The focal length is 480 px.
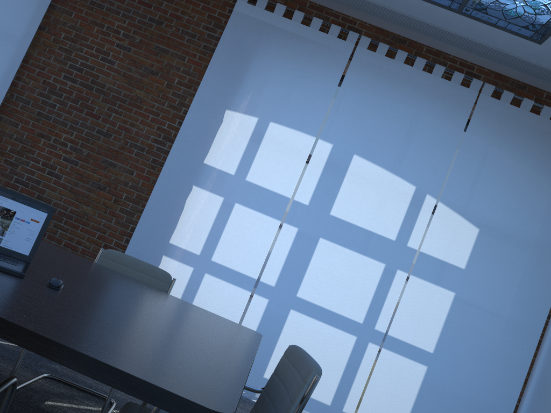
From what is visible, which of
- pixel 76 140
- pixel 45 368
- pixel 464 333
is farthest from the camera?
pixel 76 140

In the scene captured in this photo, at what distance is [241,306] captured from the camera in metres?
4.65

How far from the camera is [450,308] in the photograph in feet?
15.1

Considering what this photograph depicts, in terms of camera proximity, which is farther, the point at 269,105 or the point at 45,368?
the point at 269,105

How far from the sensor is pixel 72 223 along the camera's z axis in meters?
4.84

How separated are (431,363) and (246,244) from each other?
2113mm

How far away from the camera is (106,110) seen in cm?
496

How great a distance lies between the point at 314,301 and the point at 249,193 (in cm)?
125

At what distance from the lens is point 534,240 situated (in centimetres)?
466

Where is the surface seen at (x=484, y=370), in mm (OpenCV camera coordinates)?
(1987, 1385, 4543)

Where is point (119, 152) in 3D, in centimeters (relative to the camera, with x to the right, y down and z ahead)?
(-161, -75, 491)

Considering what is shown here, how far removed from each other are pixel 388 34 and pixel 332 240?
227 centimetres

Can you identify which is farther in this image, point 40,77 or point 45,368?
point 40,77

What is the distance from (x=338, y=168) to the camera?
477 centimetres

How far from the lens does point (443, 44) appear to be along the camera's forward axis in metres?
4.87

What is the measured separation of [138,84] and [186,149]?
0.89m

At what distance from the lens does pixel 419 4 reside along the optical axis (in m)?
4.42

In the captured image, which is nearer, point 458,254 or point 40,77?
point 458,254

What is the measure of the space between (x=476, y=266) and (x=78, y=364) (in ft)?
13.8

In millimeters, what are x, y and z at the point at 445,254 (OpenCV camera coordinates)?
(1660, 285, 4662)

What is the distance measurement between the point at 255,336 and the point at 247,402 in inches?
73.5

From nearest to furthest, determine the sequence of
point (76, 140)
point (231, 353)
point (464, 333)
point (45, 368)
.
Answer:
point (231, 353) → point (45, 368) → point (464, 333) → point (76, 140)

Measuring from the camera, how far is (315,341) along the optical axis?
4.60 m
